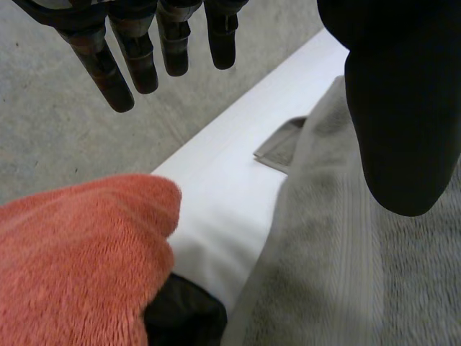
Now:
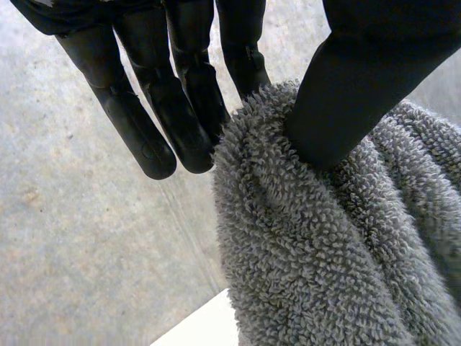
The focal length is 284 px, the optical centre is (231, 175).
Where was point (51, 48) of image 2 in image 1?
out of view
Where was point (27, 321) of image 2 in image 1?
out of view
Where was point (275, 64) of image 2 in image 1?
out of view
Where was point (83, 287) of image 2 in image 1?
[16, 144]
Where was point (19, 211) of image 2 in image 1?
out of view
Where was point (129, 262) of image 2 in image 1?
[67, 112]
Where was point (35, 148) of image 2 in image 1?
out of view
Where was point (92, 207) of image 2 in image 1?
out of view
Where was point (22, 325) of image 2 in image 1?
out of view
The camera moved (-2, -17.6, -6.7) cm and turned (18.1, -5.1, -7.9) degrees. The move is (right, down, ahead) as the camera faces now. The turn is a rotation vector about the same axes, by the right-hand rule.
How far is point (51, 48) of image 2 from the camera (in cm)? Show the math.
Same point in image 1: out of view, so can't triangulate
Depth ~ 57.4 cm
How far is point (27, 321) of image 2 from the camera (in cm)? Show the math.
Same point in image 1: out of view, so can't triangulate
Depth ~ 53.5 cm
